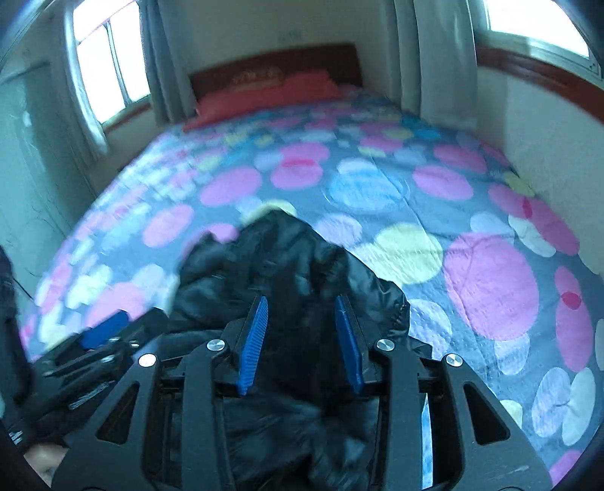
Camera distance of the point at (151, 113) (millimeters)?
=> Estimated at 1422 mm.
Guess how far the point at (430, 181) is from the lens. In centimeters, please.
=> The depth is 41.0 cm.
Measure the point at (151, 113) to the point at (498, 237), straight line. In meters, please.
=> ~2.244 m
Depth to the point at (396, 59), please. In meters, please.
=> That's 0.635 m.
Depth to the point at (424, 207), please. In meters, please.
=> The camera is 0.355 m from the point at (424, 207).
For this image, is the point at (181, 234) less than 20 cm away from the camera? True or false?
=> false
